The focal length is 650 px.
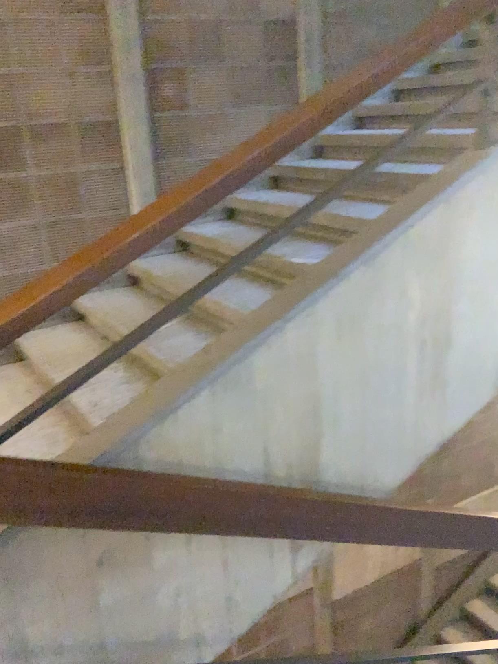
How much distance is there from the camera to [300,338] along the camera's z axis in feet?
5.60

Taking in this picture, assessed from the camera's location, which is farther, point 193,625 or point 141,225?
point 193,625

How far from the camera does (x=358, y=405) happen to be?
1.89 meters

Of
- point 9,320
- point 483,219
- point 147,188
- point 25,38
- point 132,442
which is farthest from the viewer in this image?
point 147,188

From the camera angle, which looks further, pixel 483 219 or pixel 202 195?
pixel 483 219

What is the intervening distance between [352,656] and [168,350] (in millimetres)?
1266

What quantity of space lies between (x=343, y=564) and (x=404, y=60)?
1471 mm

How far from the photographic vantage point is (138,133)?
12.1 feet

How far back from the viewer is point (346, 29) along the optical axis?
4.22 m

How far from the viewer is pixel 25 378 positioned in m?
3.20

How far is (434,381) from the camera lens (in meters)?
2.03

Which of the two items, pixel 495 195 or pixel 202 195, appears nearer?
pixel 202 195

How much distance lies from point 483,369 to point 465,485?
0.40 m

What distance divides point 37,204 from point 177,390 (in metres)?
2.30

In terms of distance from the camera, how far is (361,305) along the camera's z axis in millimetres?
1787

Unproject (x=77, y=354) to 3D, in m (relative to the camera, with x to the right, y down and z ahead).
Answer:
(-0.78, 0.10, 2.97)

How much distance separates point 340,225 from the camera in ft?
8.91

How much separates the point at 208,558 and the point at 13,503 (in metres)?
0.68

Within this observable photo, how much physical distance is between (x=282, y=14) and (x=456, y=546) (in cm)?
327

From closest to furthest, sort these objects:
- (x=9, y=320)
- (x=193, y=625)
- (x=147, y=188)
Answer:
(x=9, y=320) → (x=193, y=625) → (x=147, y=188)

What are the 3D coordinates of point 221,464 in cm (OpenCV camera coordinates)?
(-7, 34, 169)

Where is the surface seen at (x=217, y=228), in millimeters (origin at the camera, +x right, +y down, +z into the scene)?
(-177, -588, 3688)

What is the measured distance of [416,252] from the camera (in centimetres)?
182
